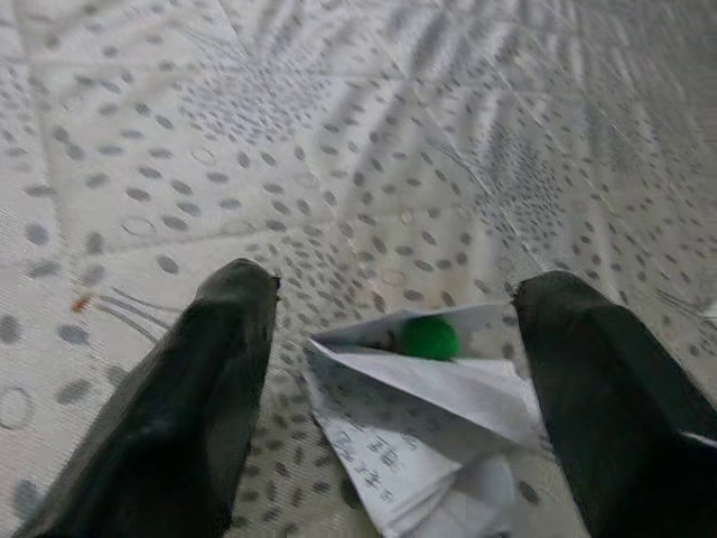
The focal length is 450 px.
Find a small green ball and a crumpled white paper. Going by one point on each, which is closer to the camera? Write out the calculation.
Small green ball: at (428, 337), depth ≈ 15.4 cm
Crumpled white paper: at (420, 392), depth ≈ 13.4 cm
Comparison: 13.4 < 15.4
Closer to the camera: crumpled white paper
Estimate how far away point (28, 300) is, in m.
0.131
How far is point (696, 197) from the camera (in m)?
0.348
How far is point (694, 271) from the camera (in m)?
0.281
